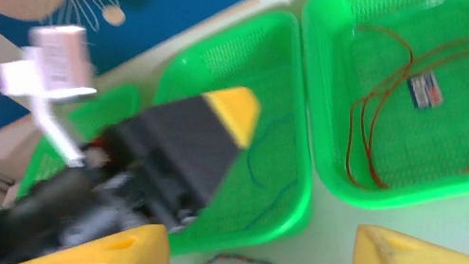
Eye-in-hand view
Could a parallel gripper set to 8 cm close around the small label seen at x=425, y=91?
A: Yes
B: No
A
